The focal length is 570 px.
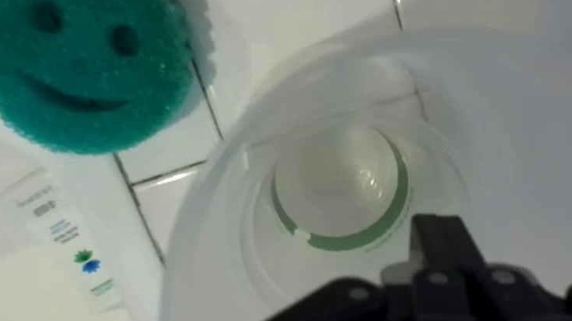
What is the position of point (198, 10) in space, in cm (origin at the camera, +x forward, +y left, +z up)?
(30.1, 4.4, 7.7)

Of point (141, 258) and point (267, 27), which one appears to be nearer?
point (267, 27)

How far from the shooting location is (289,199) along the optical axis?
319 mm

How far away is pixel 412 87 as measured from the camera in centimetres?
30.5

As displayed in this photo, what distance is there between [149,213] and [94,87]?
8.4cm

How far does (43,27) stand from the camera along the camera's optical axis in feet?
0.885

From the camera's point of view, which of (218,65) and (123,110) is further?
(218,65)

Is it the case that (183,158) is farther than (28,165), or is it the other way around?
(28,165)

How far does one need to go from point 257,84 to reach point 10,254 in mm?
341

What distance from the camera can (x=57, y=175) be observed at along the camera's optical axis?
0.320 m

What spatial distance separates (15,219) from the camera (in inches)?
20.30

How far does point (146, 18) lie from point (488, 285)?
0.203 metres

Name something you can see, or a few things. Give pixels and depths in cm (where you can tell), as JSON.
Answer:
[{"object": "green smiling sponge", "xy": [77, 42], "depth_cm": 26.7}, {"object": "green ring", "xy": [336, 181]}]

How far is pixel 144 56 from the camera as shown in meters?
0.271

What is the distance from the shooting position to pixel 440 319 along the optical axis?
10.1 cm

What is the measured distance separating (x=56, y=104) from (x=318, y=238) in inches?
5.85

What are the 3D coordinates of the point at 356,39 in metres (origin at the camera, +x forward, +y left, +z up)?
(0.305, -0.038, 0.064)

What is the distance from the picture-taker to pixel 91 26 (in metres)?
0.266
